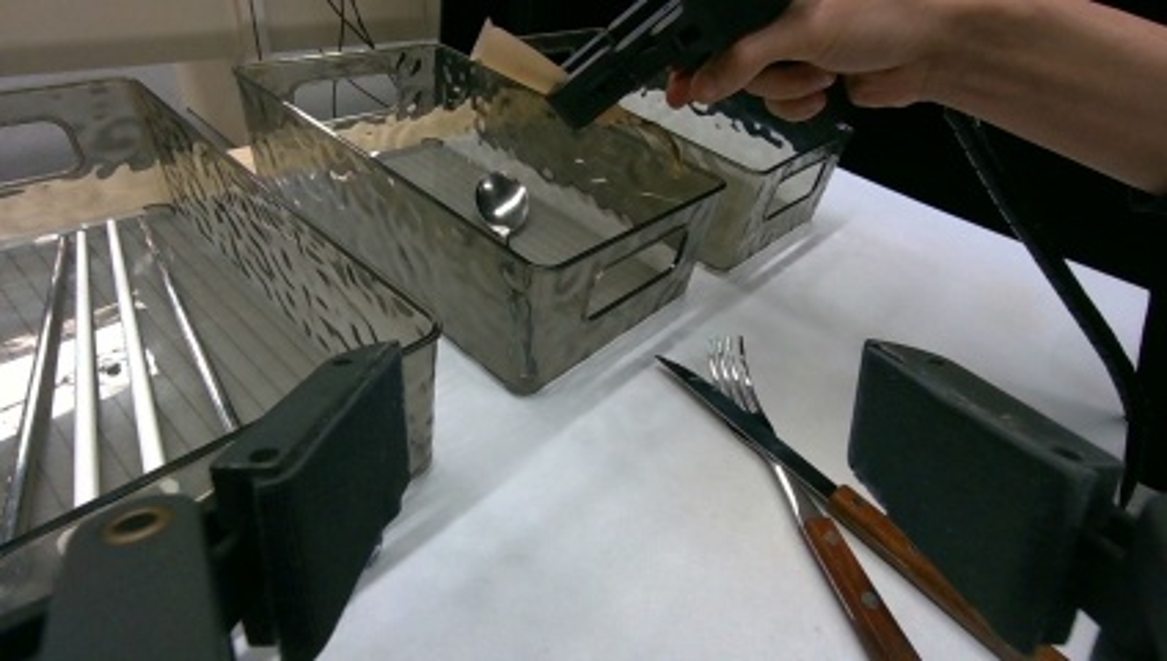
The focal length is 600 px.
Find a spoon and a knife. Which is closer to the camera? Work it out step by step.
Spoon: pixel (499, 194), depth ≈ 38.9 cm
Knife: pixel (865, 519), depth ≈ 25.3 cm
Depths: 25.3 < 38.9
Answer: knife
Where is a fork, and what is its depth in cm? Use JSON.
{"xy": [727, 364], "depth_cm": 33.2}
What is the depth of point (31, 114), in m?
0.291
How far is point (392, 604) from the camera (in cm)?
20.5
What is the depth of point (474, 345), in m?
0.294
